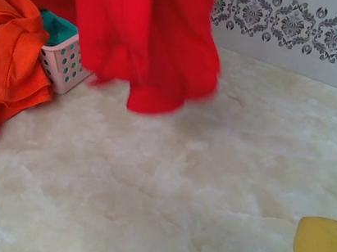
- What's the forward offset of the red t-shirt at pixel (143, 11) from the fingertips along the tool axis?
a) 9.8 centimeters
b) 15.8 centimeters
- a) 9.8 centimeters
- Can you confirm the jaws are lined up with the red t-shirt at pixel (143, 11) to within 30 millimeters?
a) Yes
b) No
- b) No
